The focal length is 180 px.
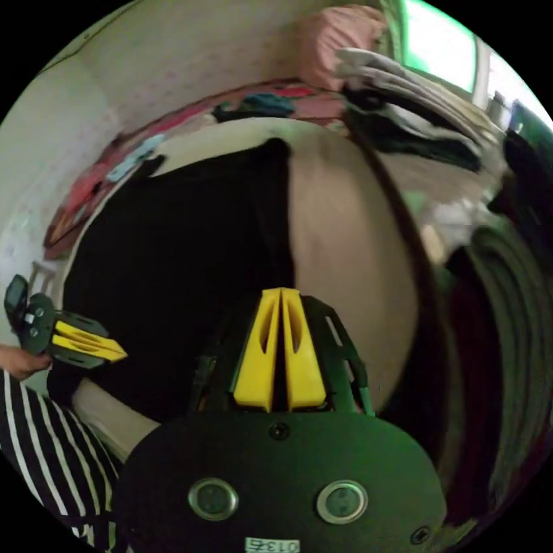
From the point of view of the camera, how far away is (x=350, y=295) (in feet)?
0.713

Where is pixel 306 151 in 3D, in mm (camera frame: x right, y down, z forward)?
(68, -290, 361)

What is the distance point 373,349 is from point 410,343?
0.052 meters

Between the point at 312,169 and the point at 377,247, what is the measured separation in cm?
20.7

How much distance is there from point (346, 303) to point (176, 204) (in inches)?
15.40

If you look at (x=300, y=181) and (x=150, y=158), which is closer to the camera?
(x=300, y=181)

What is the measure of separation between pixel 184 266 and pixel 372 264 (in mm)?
289

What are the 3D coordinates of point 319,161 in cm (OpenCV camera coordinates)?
(8.9, -24.5, 33.7)

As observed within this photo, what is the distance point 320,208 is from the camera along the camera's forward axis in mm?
281

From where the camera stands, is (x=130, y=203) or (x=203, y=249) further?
(x=130, y=203)

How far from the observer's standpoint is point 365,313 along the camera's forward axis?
0.672 ft

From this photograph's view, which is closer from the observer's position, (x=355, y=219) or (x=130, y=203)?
(x=355, y=219)

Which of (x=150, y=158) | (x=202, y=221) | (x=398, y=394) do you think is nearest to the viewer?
(x=398, y=394)

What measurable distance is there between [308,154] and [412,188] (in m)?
0.237

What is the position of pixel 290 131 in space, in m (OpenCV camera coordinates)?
(0.039, -0.407, 0.418)

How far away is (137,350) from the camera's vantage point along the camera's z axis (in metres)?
0.229

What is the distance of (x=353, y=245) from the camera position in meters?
0.245

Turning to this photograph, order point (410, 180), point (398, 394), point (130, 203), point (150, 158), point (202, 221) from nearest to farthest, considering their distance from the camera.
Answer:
1. point (398, 394)
2. point (410, 180)
3. point (202, 221)
4. point (130, 203)
5. point (150, 158)

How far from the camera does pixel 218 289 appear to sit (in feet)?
0.815

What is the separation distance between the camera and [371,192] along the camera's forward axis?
0.926 feet

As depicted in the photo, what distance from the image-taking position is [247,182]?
33.7 cm

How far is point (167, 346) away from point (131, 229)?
0.324 meters

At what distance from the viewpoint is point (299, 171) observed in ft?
1.081
